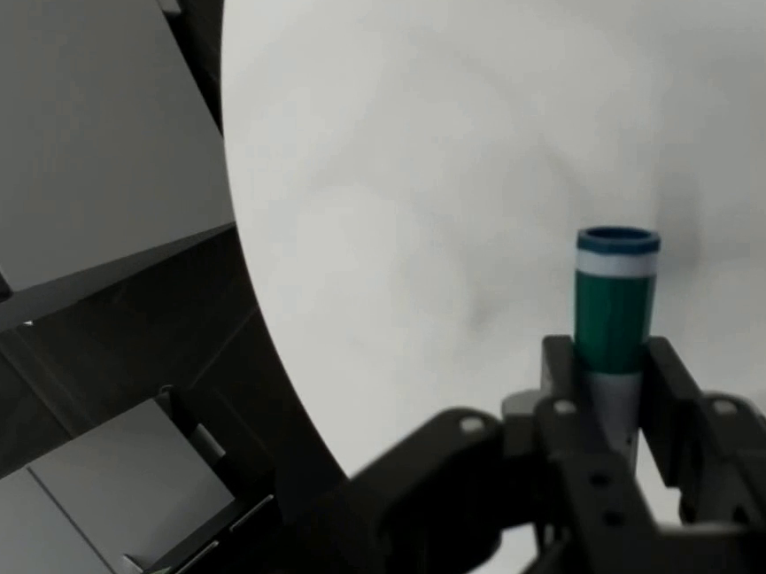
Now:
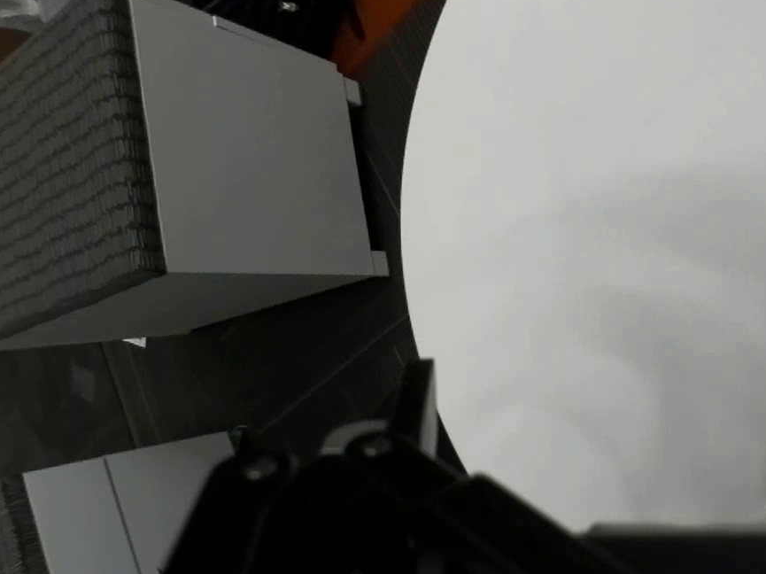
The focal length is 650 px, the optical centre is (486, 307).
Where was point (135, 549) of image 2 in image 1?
[95, 545]
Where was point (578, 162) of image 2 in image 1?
[442, 216]
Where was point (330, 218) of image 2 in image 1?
[188, 164]
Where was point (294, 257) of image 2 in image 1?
[159, 223]
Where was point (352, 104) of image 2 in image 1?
[170, 15]
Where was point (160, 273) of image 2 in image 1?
[5, 296]
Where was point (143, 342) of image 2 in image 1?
[28, 322]
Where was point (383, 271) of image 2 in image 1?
hidden
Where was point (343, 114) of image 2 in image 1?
[164, 31]
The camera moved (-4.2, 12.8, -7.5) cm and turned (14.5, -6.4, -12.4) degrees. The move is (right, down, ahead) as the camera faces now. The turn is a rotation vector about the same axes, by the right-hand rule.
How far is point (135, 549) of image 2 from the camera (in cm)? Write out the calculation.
Same point in image 1: (95, 545)
Lens distortion: small
Without the rotation = (95, 545) rotated by (-14.5, 6.4, 12.4) degrees = (89, 637)
Shift in y = 637 - 549 = 88 px
Pixels from centre = 637 - 307 = 330 px
Depth = (focal length * move down - pixels from centre * move ahead) / shift = (650 * 12.8 - 330 * (-7.5)) / 88 = (8320 - (-2475)) / 88 = 10795 / 88 = 122.7 cm
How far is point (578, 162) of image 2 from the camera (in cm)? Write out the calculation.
Same point in image 1: (442, 216)
Lens distortion: small
Without the rotation = (442, 216) rotated by (-14.5, 6.4, 12.4) degrees = (517, 381)
Shift in y = 381 - 162 = 219 px
Pixels from centre = 381 - 307 = 74 px
Depth = (focal length * move down - pixels from centre * move ahead) / shift = (650 * 12.8 - 74 * (-7.5)) / 219 = (8320 - (-555)) / 219 = 8875 / 219 = 40.5 cm
